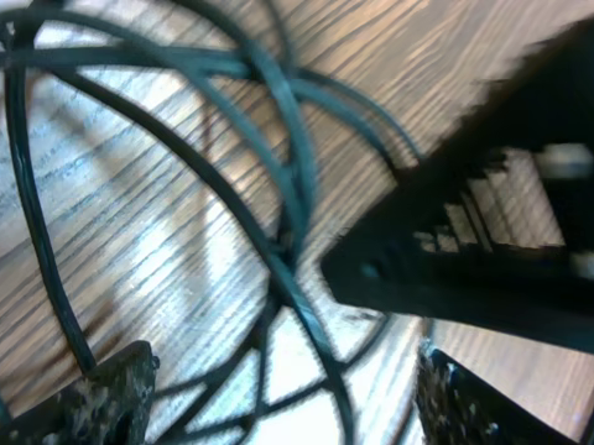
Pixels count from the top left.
Estimate depth: the surface at (524, 35). (Unit: mm) A rough figure will do. Format: JSON
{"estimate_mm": 268}
Relative to the camera, is the surface at (159, 165) farther off than the surface at (574, 305)? Format: JSON
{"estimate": true}
Which would the camera see as farther away: the surface at (347, 146) or the surface at (553, 139)? Format: JSON
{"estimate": "surface at (347, 146)"}
Kindly provide the distance between the surface at (553, 139) and the surface at (574, 305). (Unit: mm) A rough figure will do. Format: JSON
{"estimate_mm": 35}
What's the distance to the surface at (76, 263) from the camera position? (Unit: mm) A rough figure will do. Format: JSON
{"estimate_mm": 138}
So how far away from us is the surface at (52, 338) in this picture? (Unit: mm) A rough figure will do. Format: JSON
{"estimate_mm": 135}
In the actual world, the surface at (347, 146) is how far from the surface at (159, 165)? (Unit: mm) A rough figure will do. Format: JSON
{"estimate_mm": 90}
